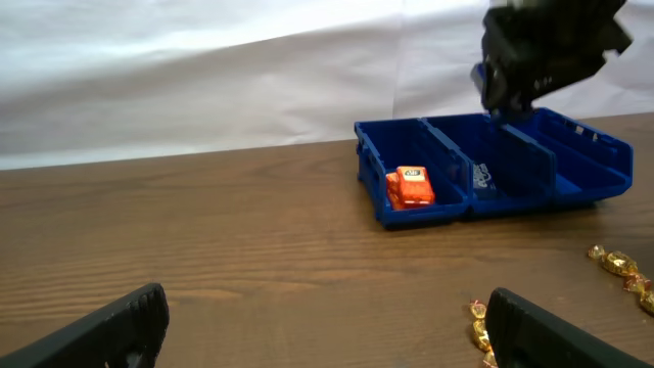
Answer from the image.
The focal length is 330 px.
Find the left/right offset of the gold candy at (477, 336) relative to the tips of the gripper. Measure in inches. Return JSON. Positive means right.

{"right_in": 4.7}

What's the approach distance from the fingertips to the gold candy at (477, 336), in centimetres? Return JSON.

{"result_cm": 12.1}

